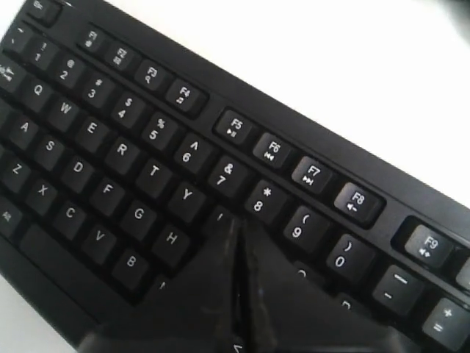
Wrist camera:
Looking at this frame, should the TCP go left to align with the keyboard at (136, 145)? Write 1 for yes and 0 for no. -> 1
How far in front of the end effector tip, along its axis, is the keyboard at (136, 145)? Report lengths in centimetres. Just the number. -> 5.9
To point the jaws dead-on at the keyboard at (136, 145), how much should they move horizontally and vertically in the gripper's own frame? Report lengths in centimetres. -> left by 4.6 / up by 2.2
